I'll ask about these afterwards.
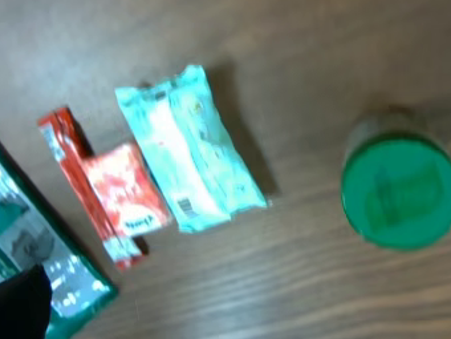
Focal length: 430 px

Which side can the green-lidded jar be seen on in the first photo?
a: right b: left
a: right
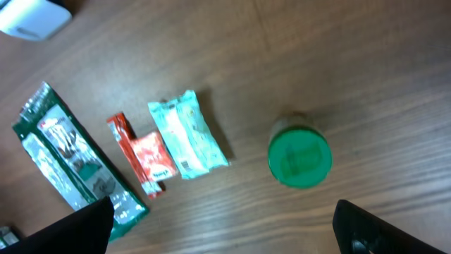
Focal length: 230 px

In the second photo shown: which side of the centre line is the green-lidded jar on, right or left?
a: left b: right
b: right
